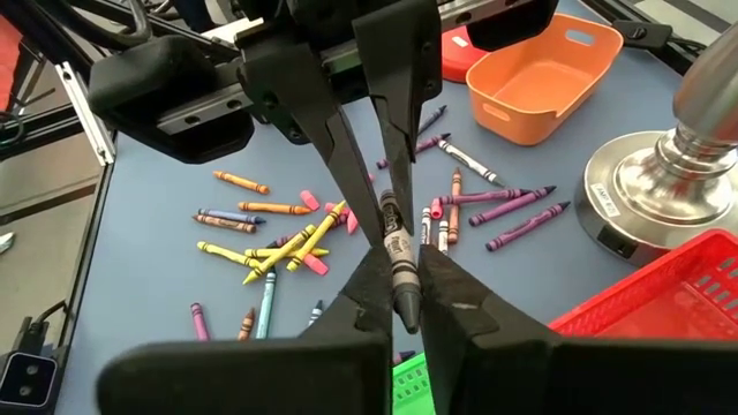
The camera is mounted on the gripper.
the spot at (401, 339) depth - 319 millimeters.
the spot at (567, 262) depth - 324 millimeters.
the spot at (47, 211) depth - 1866 millimeters.
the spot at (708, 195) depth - 280 millimeters.
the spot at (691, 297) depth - 285 millimeters.
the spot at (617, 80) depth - 428 millimeters.
